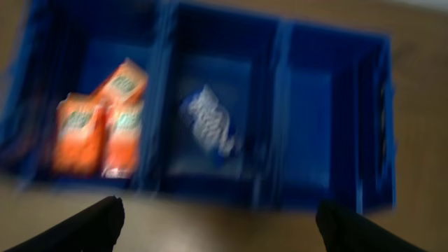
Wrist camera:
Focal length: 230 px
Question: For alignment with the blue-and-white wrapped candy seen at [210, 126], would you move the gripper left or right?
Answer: left

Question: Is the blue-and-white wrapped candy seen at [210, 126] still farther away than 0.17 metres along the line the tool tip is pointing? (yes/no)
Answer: No

